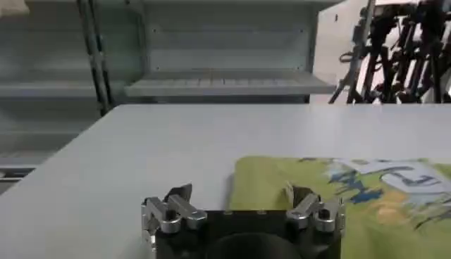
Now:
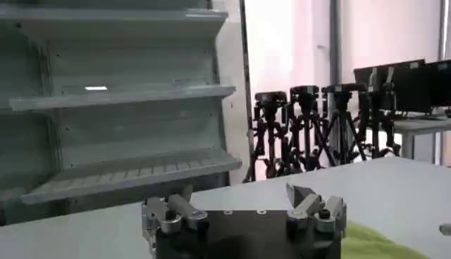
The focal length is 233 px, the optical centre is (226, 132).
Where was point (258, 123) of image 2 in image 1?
[355, 47]
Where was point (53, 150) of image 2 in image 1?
[142, 51]
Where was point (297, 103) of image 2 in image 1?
[419, 24]
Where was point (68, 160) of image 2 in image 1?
[154, 63]
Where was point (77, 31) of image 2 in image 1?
out of view
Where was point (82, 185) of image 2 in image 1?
[172, 86]
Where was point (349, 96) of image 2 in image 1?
out of view
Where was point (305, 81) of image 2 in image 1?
out of view
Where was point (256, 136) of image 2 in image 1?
[349, 63]
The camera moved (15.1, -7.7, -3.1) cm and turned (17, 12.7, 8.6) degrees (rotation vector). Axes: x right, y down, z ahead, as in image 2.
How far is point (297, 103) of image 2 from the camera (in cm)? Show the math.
Match in image 1: (419, 24)
Lens distortion: small
With the camera's turn undone = (419, 24) rotated by (-17, -12.7, -8.6) degrees = (323, 90)
Shift in x = 323 − 297 = 26 px
Pixels from centre = 323 − 226 = 97 px
Depth = (focal length × move right − pixels from centre × move ahead) / shift = (233 × 15.1 − 97 × (-3.1)) / 26 = (3518.3 − (-300.7)) / 26 = 3819 / 26 = 146.9 cm
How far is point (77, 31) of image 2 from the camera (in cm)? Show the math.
Match in image 1: out of view, so can't triangulate
Estimated depth ≈ 109.0 cm
